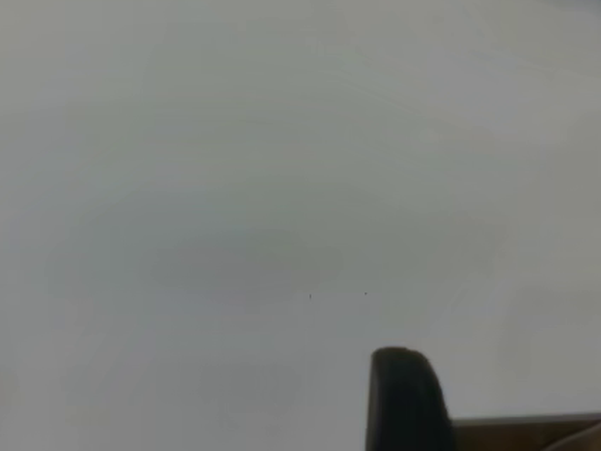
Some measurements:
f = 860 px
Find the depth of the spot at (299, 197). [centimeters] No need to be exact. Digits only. 51
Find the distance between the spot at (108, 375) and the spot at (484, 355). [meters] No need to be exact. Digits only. 0.20
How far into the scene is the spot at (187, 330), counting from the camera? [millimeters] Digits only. 469
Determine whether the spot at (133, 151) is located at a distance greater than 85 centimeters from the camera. No.
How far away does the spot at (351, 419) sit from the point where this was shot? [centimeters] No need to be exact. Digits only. 10
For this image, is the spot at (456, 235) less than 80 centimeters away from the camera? Yes.
